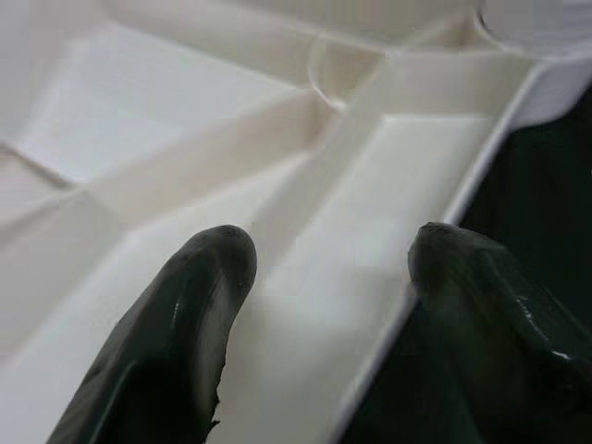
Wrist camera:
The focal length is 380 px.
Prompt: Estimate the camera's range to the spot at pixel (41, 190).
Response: ~183 mm.

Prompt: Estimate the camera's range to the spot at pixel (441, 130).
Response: ~157 mm.

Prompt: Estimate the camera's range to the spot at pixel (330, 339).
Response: ~114 mm.

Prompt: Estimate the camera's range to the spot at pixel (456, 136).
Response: ~154 mm.

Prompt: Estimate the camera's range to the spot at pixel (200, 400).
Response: ~61 mm.

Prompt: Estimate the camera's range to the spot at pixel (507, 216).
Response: ~152 mm.

